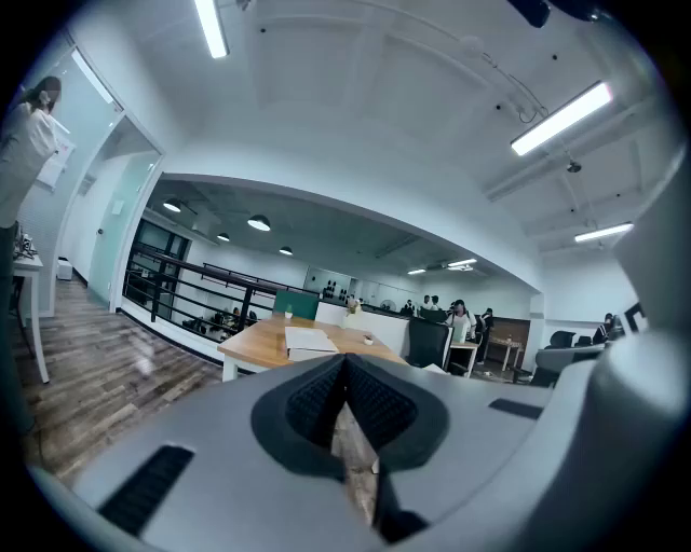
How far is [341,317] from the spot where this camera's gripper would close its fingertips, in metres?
1.56

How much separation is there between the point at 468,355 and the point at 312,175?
388.2 cm

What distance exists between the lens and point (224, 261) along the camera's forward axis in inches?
224.70

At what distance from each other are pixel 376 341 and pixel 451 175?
2829 millimetres

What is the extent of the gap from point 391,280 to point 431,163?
4904mm

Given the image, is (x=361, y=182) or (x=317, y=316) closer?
(x=317, y=316)

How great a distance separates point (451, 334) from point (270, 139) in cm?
348.9

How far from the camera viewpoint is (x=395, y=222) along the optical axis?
1977 mm

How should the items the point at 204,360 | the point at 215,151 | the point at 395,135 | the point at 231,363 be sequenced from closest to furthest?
the point at 231,363 < the point at 204,360 < the point at 215,151 < the point at 395,135

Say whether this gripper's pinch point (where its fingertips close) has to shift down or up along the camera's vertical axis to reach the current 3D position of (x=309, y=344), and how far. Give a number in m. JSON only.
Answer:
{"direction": "down", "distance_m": 0.270}

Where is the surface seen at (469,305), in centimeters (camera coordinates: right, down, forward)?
(431.2, 103.3, 474.1)

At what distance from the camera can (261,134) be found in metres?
1.68

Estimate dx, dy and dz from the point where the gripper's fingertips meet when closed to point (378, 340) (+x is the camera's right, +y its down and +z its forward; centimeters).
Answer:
(30.0, 52.2, 126.3)

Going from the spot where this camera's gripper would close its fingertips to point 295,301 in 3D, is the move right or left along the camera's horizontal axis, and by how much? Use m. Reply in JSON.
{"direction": "left", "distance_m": 0.502}

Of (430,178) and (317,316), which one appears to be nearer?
(317,316)

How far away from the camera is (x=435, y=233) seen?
6.553ft

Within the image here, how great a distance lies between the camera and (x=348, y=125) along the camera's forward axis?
185.4 centimetres

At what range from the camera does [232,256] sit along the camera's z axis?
578.4 centimetres

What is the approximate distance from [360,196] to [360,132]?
112.3cm

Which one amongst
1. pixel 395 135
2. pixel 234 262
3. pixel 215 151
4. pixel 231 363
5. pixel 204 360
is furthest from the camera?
pixel 234 262

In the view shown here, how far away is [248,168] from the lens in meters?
1.65

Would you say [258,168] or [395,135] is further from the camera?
[395,135]

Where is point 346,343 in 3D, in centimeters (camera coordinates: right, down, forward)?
(1.6, 47.6, 109.0)

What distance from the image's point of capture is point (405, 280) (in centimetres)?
664.5

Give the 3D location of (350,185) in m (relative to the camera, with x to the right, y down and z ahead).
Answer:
(0.080, -1.101, 1.836)

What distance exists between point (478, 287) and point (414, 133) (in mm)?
5157

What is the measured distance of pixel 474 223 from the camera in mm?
2174
